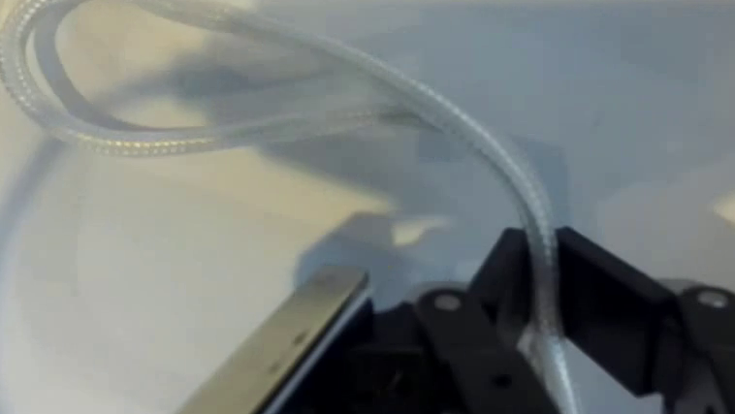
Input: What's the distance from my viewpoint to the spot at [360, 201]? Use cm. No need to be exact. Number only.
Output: 20
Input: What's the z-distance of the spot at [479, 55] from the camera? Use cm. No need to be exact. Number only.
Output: 19
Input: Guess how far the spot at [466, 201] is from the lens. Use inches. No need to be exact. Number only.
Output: 8
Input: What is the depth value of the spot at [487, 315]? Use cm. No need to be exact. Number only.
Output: 13
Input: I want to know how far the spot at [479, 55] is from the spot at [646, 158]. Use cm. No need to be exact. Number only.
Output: 5
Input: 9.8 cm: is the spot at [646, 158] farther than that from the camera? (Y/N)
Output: Y.
